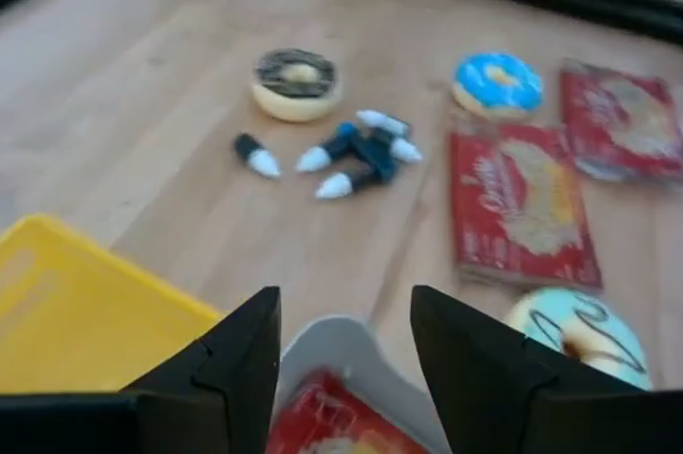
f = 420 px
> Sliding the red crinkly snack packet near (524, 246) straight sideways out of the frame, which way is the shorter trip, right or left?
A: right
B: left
A
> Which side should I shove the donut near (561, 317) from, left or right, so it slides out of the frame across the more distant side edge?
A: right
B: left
A
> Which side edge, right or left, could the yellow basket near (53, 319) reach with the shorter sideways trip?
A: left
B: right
A
